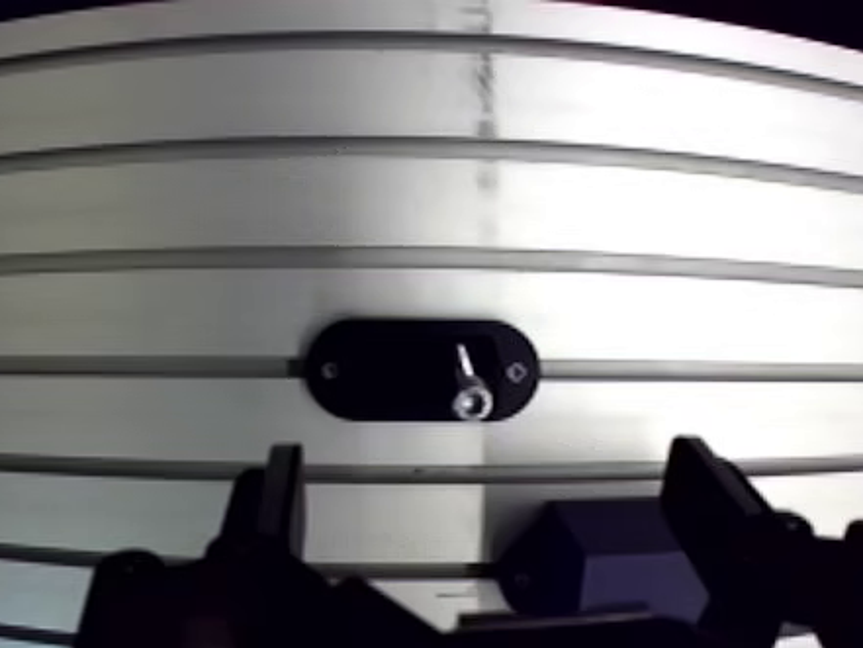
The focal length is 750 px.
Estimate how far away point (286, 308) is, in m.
0.338
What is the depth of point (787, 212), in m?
0.323
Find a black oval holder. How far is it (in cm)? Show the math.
Location: (382, 369)
Edges: (296, 370), (541, 370)
Span in pixels = 541 - 296 = 245 px
Physical span ≈ 10.9 cm
Distance from the camera = focal length × physical span / span in pixels = 750 × 10.9 / 245 = 33.4 cm
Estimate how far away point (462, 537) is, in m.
0.353
